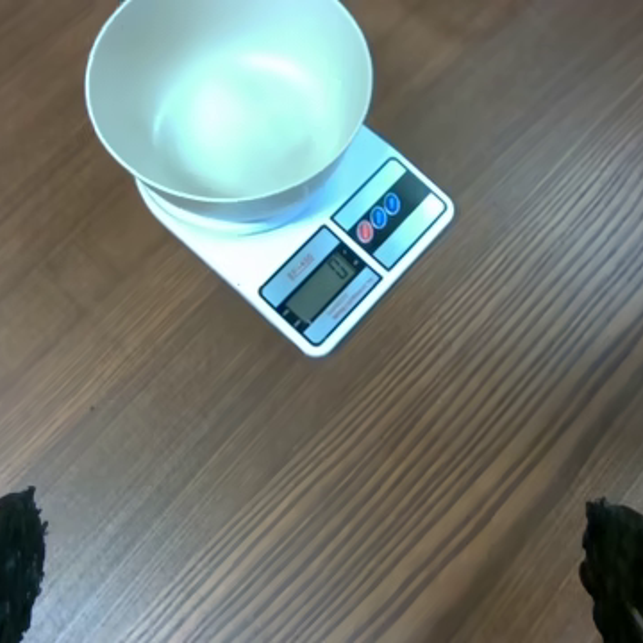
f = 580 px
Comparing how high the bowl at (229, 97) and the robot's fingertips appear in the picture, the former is higher.
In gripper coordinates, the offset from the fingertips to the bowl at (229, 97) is 2.6 inches left, 1.4 inches up and 14.1 inches forward.
